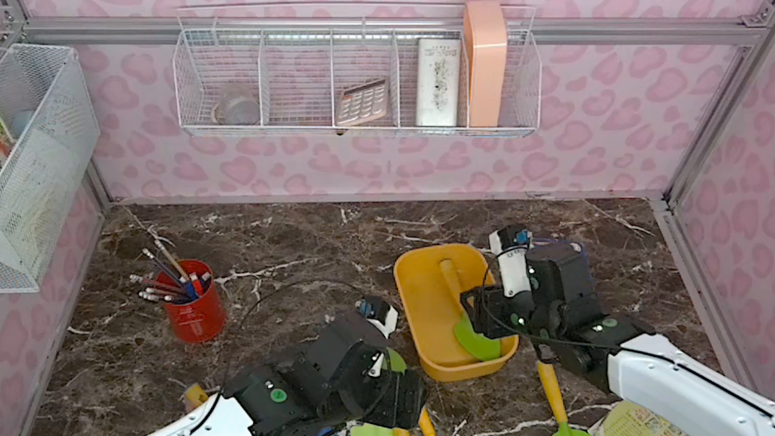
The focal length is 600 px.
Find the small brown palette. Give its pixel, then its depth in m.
(363, 102), 0.961 m
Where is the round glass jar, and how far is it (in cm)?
(237, 110), 94.4 cm
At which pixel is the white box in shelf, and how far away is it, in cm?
(437, 58), 93.6 cm
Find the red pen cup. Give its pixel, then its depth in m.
(199, 320), 0.965 m
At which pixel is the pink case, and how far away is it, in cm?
(485, 20), 83.9 cm
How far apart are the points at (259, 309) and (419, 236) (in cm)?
34.1
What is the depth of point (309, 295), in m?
1.091
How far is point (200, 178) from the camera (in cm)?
124.0
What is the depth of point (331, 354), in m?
0.584
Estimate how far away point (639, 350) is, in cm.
59.6
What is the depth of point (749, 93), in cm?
105.1
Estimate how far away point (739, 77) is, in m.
1.028
